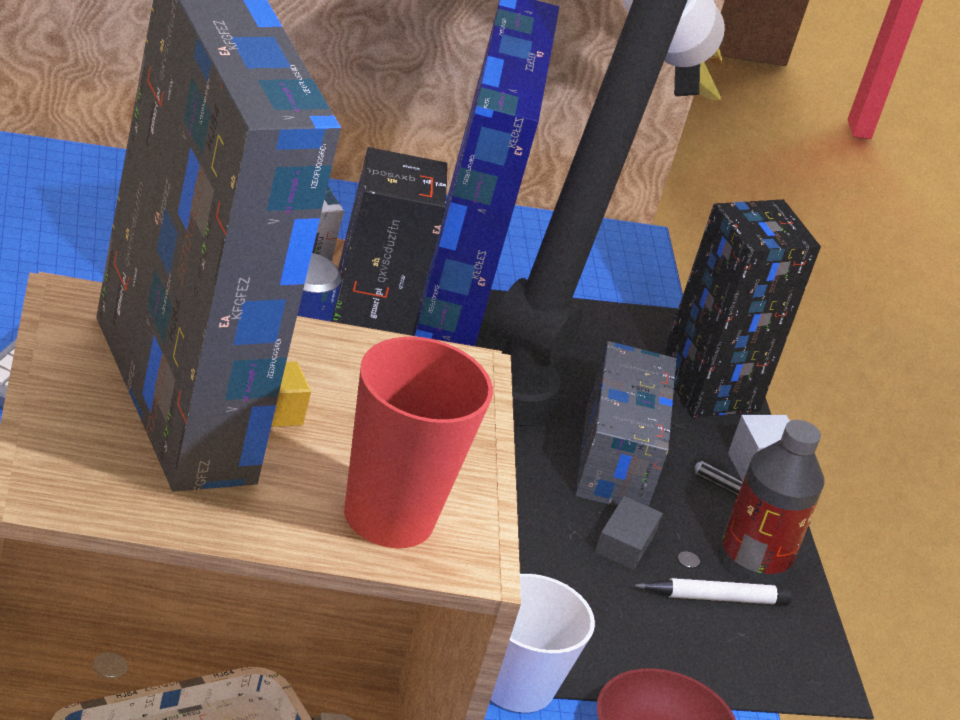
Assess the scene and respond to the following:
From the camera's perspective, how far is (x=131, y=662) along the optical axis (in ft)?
6.779

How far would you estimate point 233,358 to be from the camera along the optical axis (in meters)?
1.684

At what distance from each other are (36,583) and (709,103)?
2.652 m

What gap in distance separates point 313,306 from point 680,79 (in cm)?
39.0

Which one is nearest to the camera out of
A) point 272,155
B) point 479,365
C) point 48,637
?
point 272,155

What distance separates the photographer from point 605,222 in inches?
106.64

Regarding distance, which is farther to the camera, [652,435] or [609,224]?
[609,224]

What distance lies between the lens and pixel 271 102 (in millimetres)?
1603

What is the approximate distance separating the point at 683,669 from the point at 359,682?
0.278 meters

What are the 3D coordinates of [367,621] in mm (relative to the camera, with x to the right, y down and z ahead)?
(-85, 197, 2084)

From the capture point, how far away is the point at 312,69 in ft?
8.806

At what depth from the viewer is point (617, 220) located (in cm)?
271.6

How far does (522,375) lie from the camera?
239.7 cm

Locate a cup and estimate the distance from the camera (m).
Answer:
(542, 644), 2.166 m

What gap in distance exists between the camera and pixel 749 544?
7.534ft

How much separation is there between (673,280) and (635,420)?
0.346 meters

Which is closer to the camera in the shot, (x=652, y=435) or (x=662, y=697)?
(x=662, y=697)

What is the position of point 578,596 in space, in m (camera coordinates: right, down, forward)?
(0.076, 0.183, 2.137)
